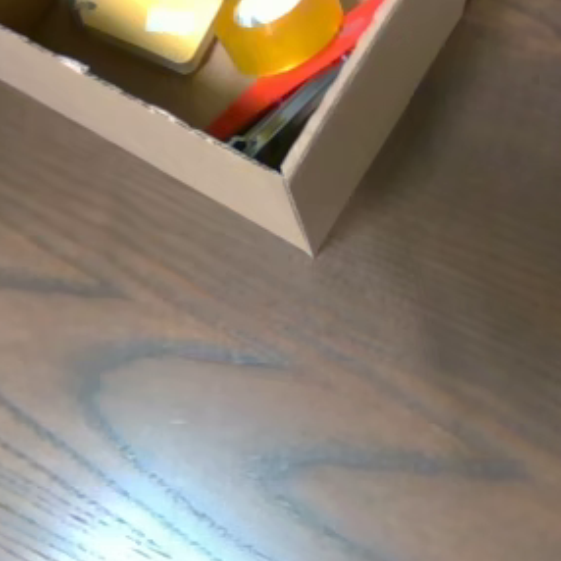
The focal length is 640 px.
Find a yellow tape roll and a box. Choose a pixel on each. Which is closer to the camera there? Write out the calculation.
Yellow tape roll: pixel (277, 26), depth ~ 25.9 cm
Box: pixel (106, 95), depth ~ 21.2 cm
Comparison: 21.2 < 25.9
Closer: box
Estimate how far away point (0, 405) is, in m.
0.302
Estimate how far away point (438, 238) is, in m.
0.284
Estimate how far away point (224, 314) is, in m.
0.292
